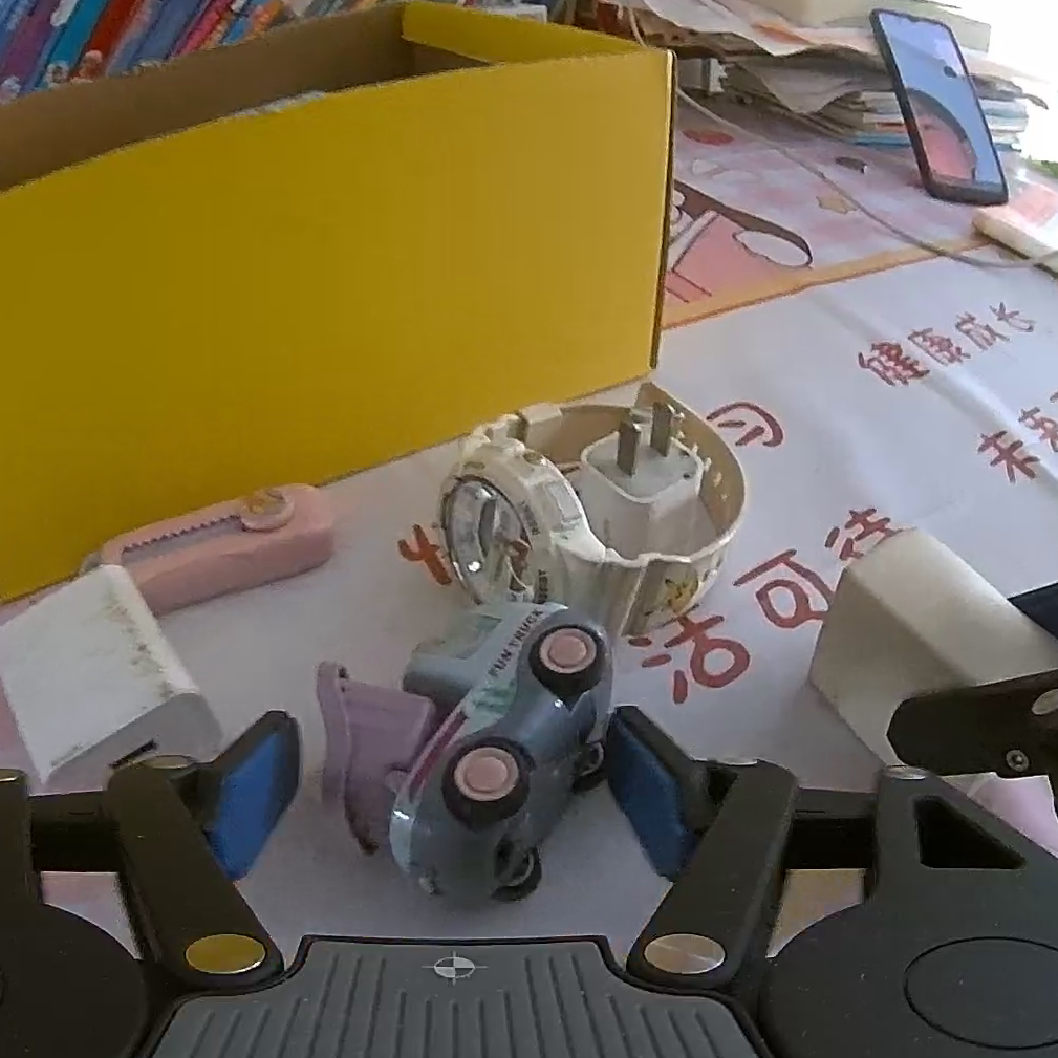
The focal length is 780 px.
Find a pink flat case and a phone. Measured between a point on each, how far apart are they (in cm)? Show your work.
Pink flat case: at (235, 542), depth ≈ 20.5 cm
Phone: at (940, 107), depth ≈ 41.1 cm
Offset across the image ≈ 49.8 cm
Depth offset = 41.1 - 20.5 = 20.6 cm
Total distance = √(offset across the image² + depth offset²) = √(49.8² + 20.6²) = 53.9 cm
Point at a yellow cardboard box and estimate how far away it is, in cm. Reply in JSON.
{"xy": [266, 317], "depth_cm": 19.4}
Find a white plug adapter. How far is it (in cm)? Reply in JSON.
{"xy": [639, 484], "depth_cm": 19.3}
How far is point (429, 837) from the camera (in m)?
0.127
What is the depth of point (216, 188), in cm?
16.5
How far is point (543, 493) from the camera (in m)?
0.168
